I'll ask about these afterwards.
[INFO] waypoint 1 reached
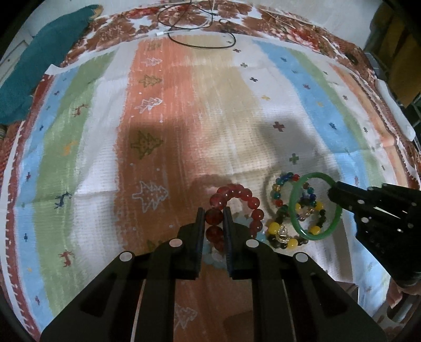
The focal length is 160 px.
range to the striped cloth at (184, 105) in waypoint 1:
22.1 centimeters
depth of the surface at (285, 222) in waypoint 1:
17.7 centimeters
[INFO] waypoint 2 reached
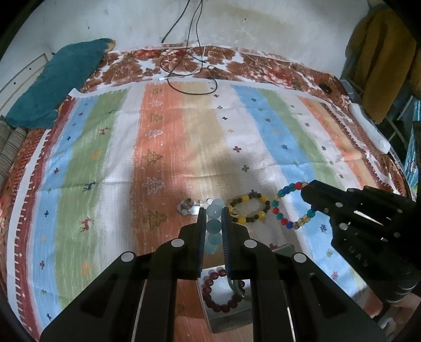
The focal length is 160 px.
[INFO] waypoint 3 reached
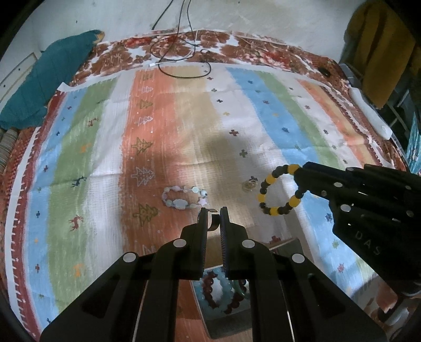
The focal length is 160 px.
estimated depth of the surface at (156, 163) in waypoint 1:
18.3 centimeters
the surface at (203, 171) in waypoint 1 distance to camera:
18.8 centimeters
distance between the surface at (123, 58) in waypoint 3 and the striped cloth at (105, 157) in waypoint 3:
51.7 centimeters
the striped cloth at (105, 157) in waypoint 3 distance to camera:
26.0 centimeters
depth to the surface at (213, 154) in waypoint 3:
30.3 centimeters
